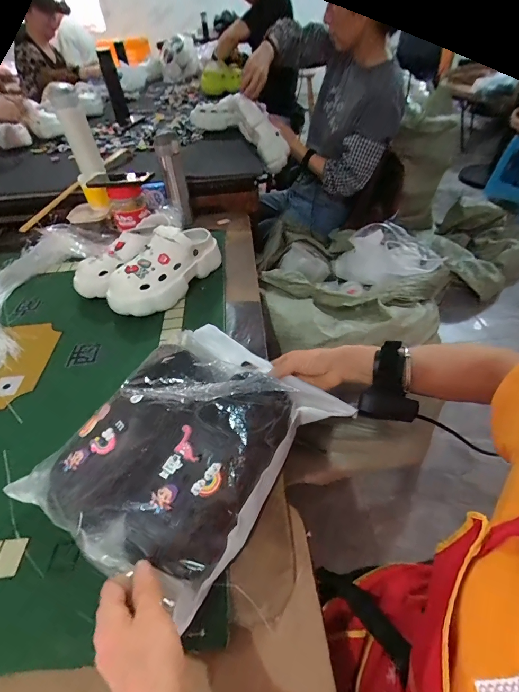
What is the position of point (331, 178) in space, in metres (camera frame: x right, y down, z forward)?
(0.257, -0.599, 1.198)

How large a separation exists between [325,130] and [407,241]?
672mm

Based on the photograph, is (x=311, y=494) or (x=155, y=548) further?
(x=311, y=494)

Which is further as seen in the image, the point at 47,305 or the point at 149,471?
the point at 47,305

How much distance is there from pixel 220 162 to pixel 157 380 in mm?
1155

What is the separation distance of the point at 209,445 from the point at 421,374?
27.2 cm

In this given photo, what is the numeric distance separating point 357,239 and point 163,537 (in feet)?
3.443

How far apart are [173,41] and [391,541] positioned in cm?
296.5

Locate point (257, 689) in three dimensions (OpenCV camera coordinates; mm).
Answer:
(-2, 315, 308)

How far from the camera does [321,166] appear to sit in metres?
1.176

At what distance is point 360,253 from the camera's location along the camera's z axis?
1183 millimetres

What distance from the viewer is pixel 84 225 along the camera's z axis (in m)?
0.960

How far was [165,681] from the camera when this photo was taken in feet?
0.748

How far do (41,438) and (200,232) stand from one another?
524 mm

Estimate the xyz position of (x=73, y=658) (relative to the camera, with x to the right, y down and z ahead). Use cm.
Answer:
(-17.6, 29.7, 31.8)

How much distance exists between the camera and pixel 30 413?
1.766ft

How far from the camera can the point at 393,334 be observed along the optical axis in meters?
0.777

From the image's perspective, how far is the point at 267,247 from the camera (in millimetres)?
1274

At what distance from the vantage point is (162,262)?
68.8cm

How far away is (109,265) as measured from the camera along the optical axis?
2.377 feet

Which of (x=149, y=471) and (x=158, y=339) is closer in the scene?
(x=149, y=471)

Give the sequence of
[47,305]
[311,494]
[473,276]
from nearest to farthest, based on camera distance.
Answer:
[47,305], [311,494], [473,276]

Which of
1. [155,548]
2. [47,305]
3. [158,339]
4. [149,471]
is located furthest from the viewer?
[47,305]
